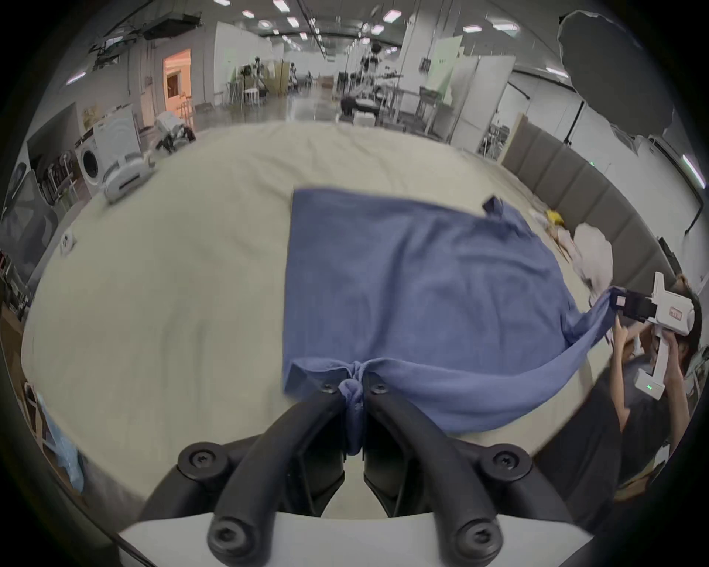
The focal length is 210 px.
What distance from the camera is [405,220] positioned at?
1.150 feet

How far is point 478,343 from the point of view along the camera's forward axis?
0.234m

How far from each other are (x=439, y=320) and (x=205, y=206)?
0.438 meters

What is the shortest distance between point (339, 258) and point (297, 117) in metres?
3.891

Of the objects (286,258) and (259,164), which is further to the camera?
(259,164)

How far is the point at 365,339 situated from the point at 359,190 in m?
0.312

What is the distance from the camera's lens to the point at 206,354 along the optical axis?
0.180 meters

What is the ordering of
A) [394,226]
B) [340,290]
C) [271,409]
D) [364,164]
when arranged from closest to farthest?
[271,409]
[340,290]
[394,226]
[364,164]

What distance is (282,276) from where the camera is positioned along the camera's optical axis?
253mm

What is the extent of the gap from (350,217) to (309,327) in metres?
0.199

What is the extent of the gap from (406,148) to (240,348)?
817 mm

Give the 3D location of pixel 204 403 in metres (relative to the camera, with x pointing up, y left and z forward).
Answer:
(-0.119, 0.150, 0.150)

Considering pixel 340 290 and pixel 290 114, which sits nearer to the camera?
pixel 340 290

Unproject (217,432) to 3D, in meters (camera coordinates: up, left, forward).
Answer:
(-0.141, 0.131, 0.138)

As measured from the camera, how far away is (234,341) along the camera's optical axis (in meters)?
0.195

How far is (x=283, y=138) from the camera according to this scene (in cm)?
56.3

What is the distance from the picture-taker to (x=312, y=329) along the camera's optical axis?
217mm

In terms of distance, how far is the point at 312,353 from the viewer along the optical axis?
0.201 metres

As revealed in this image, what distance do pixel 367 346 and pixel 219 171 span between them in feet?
1.685

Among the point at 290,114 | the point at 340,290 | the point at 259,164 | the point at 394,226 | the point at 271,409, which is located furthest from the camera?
the point at 290,114

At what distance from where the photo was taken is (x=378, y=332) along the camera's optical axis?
0.222 metres

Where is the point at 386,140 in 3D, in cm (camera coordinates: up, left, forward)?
(57.5, -12.7, 70.3)
